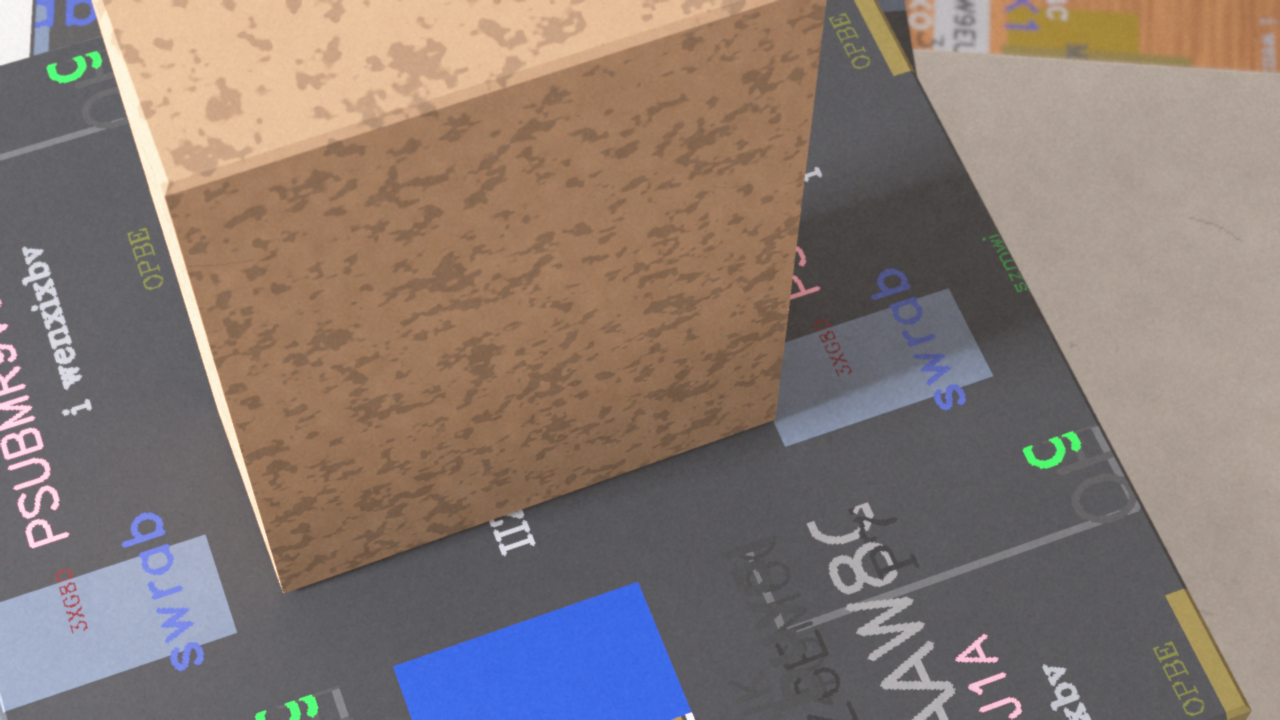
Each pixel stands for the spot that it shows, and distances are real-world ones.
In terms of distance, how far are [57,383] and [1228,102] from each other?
21.4cm

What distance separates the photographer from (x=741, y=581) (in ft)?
1.036

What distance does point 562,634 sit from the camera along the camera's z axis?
312mm

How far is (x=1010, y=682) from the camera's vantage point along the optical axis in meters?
0.309

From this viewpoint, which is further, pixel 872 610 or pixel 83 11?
pixel 83 11

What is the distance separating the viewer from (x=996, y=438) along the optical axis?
1.069 feet

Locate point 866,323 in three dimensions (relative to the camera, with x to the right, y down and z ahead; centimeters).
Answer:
(3.1, -0.5, 33.4)

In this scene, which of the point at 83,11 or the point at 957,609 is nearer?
the point at 957,609

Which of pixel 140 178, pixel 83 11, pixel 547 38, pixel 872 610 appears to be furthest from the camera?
pixel 83 11

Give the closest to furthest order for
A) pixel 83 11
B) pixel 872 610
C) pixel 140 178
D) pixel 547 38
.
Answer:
pixel 547 38, pixel 872 610, pixel 140 178, pixel 83 11

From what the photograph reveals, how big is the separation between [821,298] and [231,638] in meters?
0.092

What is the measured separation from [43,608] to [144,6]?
4.02 inches

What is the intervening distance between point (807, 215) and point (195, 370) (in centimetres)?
8.7

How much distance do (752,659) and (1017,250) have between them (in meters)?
0.130

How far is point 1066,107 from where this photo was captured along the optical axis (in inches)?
16.95

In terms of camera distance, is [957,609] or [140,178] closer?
[957,609]

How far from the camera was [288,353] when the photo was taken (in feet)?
0.866

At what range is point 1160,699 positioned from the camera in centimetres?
30.8

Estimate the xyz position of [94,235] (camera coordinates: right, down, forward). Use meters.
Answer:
(-0.076, -0.017, 0.340)

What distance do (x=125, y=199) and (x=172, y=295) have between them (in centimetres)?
1.7

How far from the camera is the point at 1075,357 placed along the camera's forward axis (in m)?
0.406

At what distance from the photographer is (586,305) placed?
0.919 feet

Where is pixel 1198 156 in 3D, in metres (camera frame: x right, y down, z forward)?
(0.097, -0.035, 0.426)
